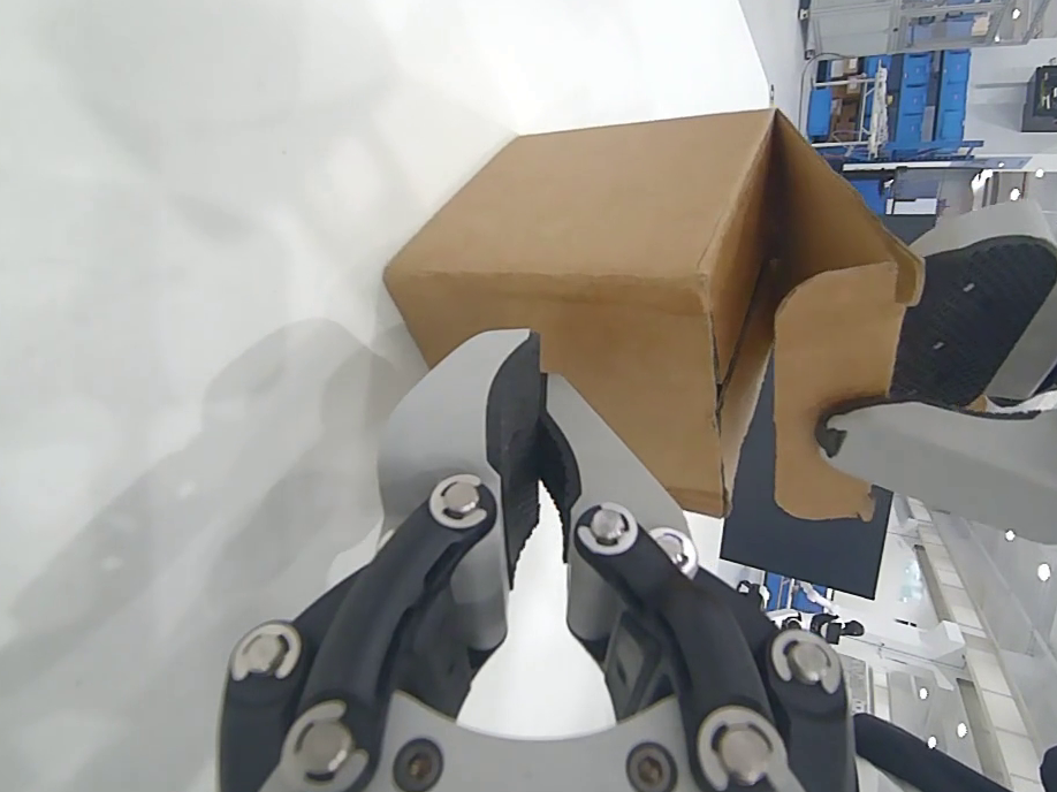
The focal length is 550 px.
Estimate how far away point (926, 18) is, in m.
4.689
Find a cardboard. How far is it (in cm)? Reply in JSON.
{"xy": [659, 251], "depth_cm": 11.6}
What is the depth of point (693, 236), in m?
0.117
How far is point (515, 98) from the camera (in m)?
0.181
